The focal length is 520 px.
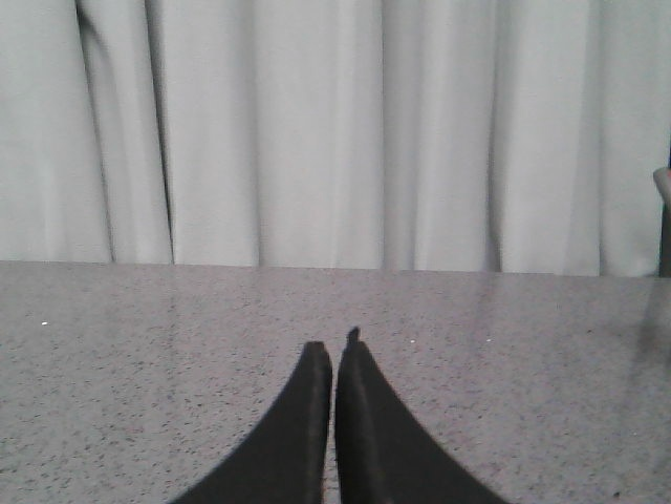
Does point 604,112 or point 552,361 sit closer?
point 552,361

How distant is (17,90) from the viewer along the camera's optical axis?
0.58m

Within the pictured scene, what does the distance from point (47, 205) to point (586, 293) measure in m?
0.64

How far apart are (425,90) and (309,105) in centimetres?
13.9

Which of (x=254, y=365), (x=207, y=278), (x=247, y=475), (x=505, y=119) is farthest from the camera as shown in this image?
(x=505, y=119)

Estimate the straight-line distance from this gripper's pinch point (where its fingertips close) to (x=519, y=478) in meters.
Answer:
0.24

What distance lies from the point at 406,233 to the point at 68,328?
1.313 ft

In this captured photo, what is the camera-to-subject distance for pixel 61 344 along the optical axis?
43.9 cm

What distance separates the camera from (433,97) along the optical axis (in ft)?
1.98

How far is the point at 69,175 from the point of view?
60.9 cm

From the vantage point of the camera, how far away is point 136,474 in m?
0.29

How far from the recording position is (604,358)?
0.45m

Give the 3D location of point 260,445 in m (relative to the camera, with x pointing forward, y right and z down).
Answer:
(0.073, -0.011, 0.030)

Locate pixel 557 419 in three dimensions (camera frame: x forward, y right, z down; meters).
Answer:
(0.362, 0.154, 0.130)

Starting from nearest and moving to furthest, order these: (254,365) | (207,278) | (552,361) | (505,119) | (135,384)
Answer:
(135,384), (254,365), (552,361), (207,278), (505,119)

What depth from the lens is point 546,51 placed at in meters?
0.60

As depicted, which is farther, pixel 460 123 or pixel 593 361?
pixel 460 123

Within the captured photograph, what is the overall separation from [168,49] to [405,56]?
0.27 m

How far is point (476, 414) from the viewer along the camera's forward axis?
1.194 ft

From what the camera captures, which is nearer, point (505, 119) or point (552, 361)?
point (552, 361)

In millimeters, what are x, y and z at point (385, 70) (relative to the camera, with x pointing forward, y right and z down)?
(629, 60, -194)

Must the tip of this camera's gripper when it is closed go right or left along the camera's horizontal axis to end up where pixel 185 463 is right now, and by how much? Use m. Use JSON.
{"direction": "left", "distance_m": 0.088}

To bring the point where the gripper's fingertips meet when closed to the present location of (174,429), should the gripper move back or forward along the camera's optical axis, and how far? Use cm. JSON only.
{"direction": "forward", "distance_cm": 21.8}

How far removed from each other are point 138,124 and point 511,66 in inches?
17.52

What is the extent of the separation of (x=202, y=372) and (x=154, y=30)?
1.282ft

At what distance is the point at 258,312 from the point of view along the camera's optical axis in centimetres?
51.4

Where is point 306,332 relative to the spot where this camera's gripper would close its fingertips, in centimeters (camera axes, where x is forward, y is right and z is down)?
(35.9, -2.7, 6.0)
